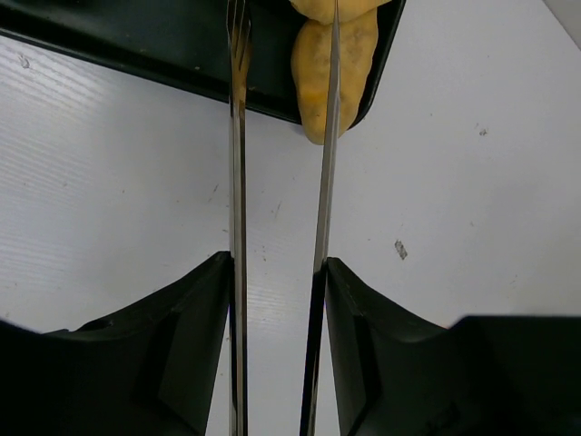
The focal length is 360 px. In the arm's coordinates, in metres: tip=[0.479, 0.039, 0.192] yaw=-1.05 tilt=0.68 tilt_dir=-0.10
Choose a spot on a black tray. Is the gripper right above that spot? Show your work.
Black tray: pixel (170, 43)
Where the gripper would land: (196, 177)
Error right in the image ≈ -0.012 m
Error up in the image ≈ 0.100 m
Image right, in the arm's axes = (cos(yaw), sin(yaw)) = (cos(-1.05), sin(-1.05)) = (0.498, -0.867)
Image up, in the arm's axes = (-sin(yaw), cos(yaw)) = (0.867, 0.498)
Move = error right × image right + error up × image up = -0.012 × (0.498, -0.867) + 0.100 × (0.867, 0.498) = (0.081, 0.060) m
Target = tip + move = (0.479, 0.039) + (0.081, 0.060) = (0.560, 0.099) m
Length of the move = √(0.081² + 0.060²) = 0.101 m
Lined up (within 0.02 m)? 0.101 ≥ 0.02, so no
